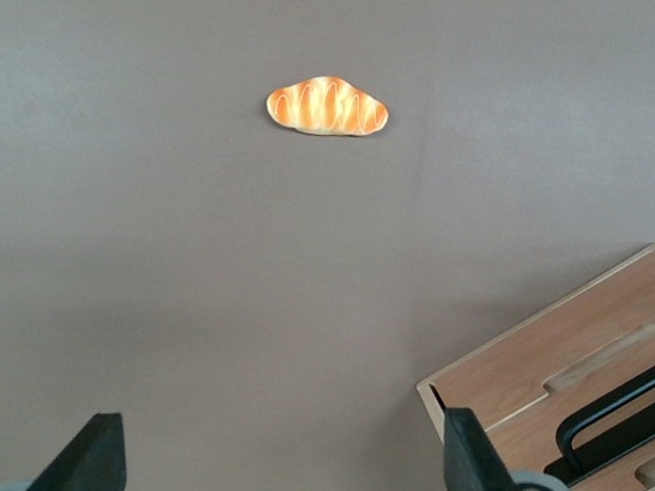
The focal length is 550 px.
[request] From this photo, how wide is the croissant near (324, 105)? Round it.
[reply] 6 centimeters
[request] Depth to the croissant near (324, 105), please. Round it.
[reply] 61 centimeters
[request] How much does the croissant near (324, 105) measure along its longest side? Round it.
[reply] 13 centimeters
